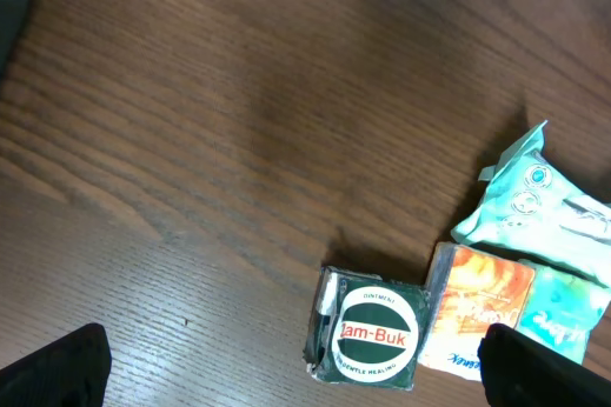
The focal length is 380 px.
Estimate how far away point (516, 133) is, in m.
0.248
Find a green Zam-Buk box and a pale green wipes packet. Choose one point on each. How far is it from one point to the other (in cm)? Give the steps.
Green Zam-Buk box: at (371, 313), depth ≈ 21.5 cm
Pale green wipes packet: at (538, 218), depth ≈ 21.2 cm
Offset in the image plane ≈ 10.8 cm
Depth offset = 21.5 - 21.2 = 0.3 cm
Total distance = √(offset in the image plane² + depth offset²) = √(10.8² + 0.3²) = 10.8 cm
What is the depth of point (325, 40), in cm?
23.5
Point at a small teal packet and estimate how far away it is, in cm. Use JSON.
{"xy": [566, 300], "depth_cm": 21.9}
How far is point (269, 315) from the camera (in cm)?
23.9
